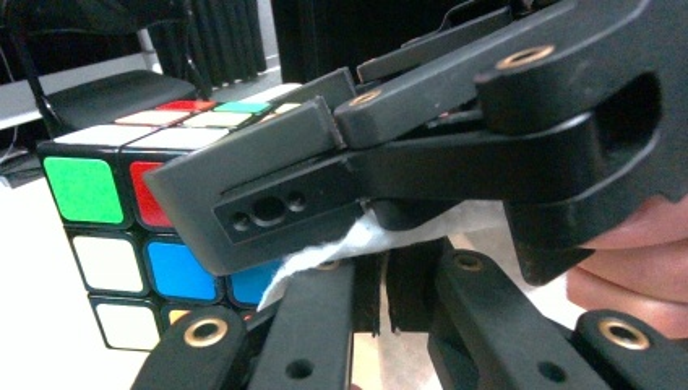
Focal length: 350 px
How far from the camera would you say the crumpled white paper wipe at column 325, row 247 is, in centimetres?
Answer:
approx. 9.1 centimetres
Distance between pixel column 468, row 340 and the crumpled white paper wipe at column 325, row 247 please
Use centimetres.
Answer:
approx. 3.9 centimetres
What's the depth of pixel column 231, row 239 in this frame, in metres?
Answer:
approx. 0.090 metres
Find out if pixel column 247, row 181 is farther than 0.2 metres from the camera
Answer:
no
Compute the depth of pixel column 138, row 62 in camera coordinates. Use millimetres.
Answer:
approx. 1623 millimetres
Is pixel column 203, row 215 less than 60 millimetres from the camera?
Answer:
no
